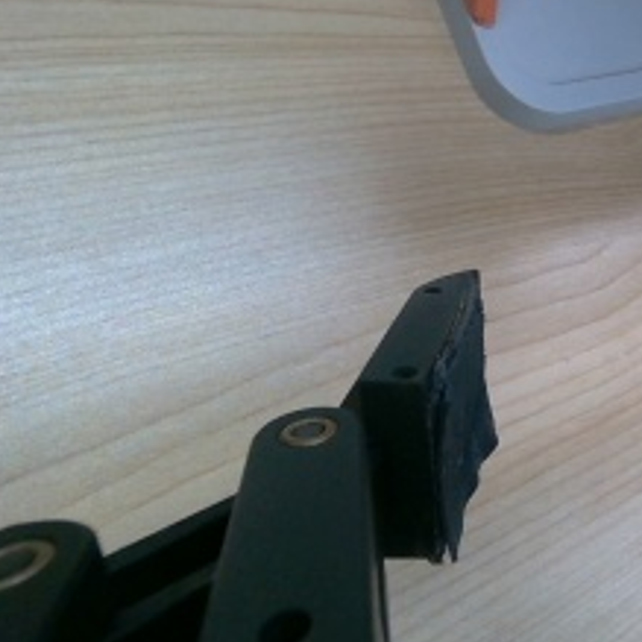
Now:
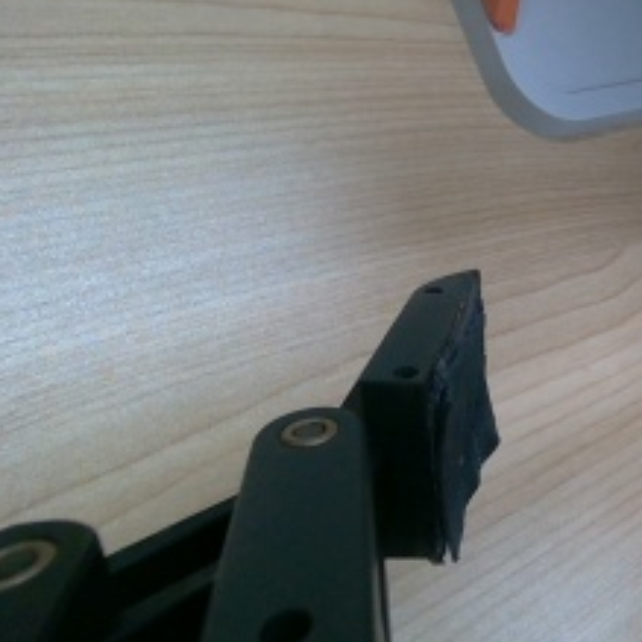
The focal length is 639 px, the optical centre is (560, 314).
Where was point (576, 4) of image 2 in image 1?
out of view
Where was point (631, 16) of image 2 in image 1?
[623, 7]
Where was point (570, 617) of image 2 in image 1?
[545, 607]
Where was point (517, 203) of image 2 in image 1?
[499, 196]
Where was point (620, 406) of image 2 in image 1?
[603, 398]
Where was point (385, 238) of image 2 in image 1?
[362, 230]
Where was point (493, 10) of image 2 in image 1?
[473, 4]
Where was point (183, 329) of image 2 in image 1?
[159, 317]
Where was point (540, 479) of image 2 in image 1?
[517, 469]
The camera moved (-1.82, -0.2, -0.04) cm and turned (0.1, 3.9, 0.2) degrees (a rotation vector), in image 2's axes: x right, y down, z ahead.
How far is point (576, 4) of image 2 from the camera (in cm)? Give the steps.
In image 1: out of view, so can't triangulate
Depth ≈ 20.3 cm
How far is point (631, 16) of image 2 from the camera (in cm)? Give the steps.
In image 1: (623, 7)
Lens distortion: small
Corrected for the turn = (623, 7) rotated by (-0.1, -3.9, -0.2) degrees = (578, 10)
Disparity in x = 578 - 631 = -53 px
Pixels from centre = 578 - 560 = 18 px
Depth = (focal length · move right - pixels from centre · move ahead) / disparity = (639 · (-1.82) - 18 · (-0.04)) / (-53) = (-1162.98 - (-0.72)) / (-53) = -1162.26 / (-53) = 21.9 cm
